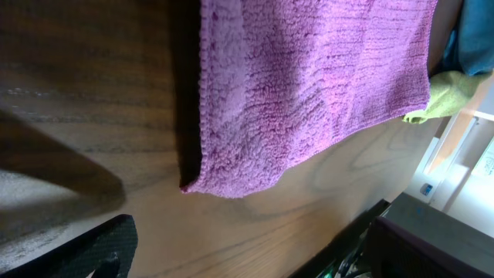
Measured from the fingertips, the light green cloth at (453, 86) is 435 millimetres away.
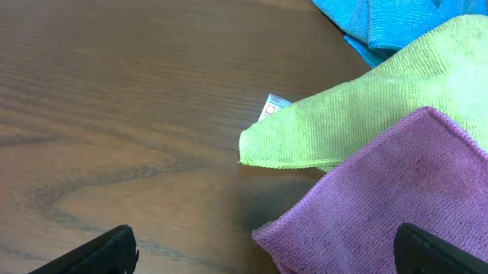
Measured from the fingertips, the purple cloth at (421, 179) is 115 millimetres away.
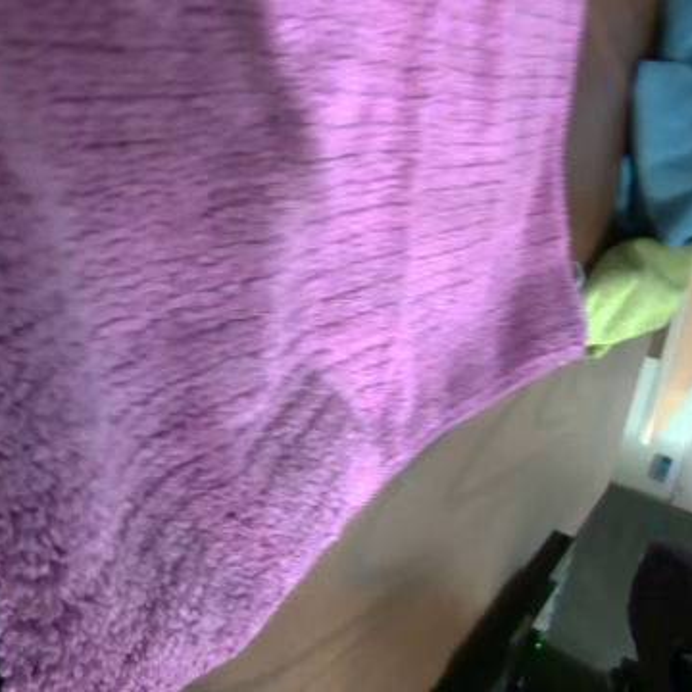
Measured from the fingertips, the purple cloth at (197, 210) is 73 millimetres away.
